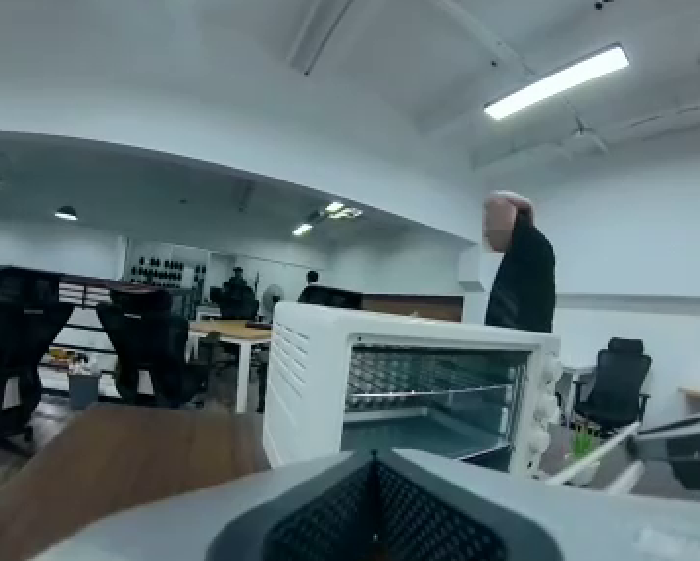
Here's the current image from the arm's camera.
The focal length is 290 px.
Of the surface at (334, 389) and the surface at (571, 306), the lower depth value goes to the surface at (334, 389).
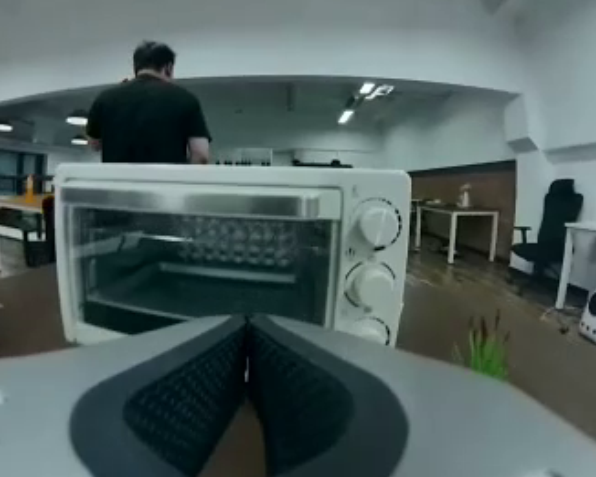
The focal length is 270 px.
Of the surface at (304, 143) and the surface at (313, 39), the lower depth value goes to the surface at (313, 39).
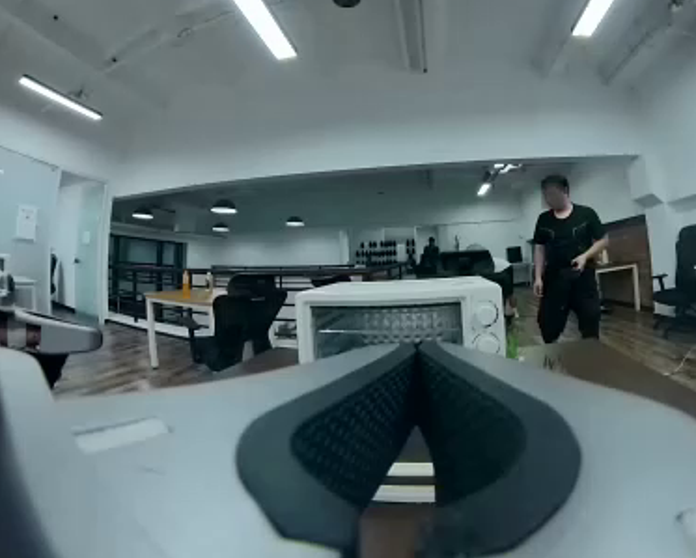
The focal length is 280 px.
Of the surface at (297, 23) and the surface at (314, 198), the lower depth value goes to the surface at (297, 23).
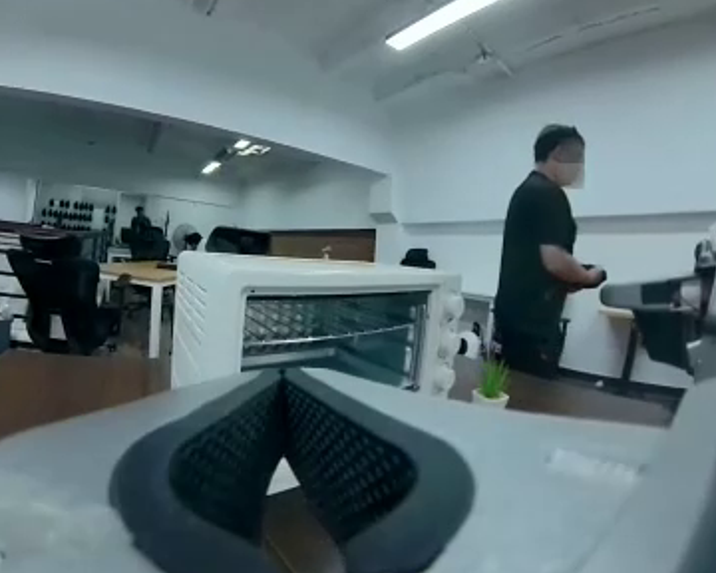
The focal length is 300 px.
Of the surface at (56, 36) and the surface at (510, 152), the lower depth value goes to the surface at (56, 36).
